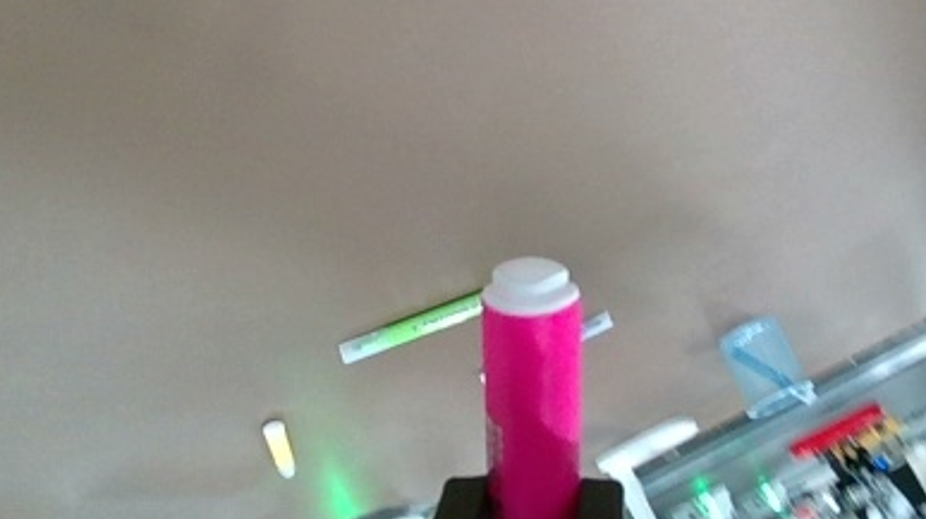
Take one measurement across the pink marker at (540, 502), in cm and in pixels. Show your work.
True size ≈ 1.3 cm
Endpoints: (494, 502), (575, 502)
Size in pixels = 575 - 494 = 81 px
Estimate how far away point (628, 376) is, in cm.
113.1
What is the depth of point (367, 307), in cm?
63.2
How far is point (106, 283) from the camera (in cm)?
47.5
